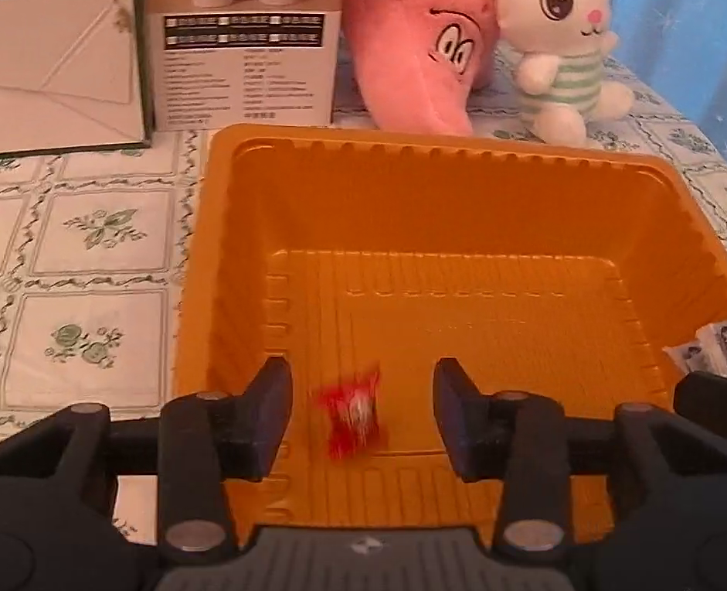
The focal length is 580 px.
- How much distance separates the camera from the spot at pixel (284,336)? Reply in plain English.
- The spot at pixel (284,336) is at a depth of 29 cm.
- Can you tell me whether the spot at pixel (197,110) or the spot at pixel (79,363) is closer to the camera? Reply in plain English.
- In the depth comparison of the spot at pixel (197,110) and the spot at pixel (79,363), the closer one is the spot at pixel (79,363).
- How far back from the lens is the spot at pixel (269,298)? Reply in plain English.
- Relative to the camera, the spot at pixel (269,298) sits at a depth of 30 cm.
